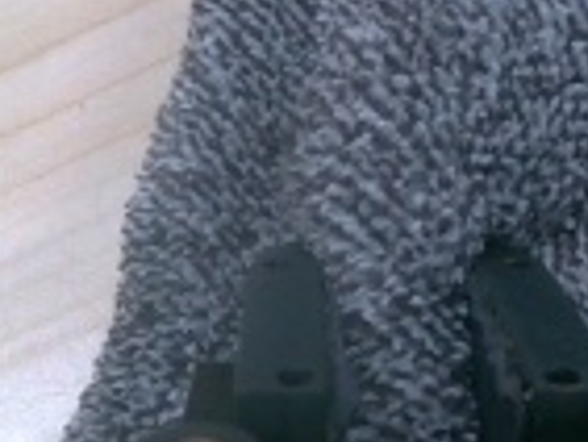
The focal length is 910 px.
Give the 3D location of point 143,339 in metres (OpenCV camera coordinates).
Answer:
(-0.017, 0.013, 0.100)

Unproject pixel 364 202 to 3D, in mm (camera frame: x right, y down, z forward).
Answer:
(8, -2, 97)

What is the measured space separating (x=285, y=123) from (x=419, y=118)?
0.86 inches

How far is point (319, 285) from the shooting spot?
0.09 m

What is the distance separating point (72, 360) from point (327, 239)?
63mm

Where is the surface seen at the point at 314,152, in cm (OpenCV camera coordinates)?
(0.2, -0.8, 10.3)

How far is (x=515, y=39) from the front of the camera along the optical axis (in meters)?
0.10

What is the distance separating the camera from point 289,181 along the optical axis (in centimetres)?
10.8

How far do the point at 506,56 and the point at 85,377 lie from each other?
8.3 cm

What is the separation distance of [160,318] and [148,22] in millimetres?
78

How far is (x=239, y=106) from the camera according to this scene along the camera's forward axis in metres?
0.12

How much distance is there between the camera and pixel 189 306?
10.3 centimetres

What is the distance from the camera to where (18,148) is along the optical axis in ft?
0.51

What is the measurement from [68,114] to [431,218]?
3.28 inches

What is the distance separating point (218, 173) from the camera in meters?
0.11

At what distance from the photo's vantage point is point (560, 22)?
96 millimetres

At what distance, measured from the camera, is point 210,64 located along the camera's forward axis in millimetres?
120

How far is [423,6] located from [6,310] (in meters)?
0.09
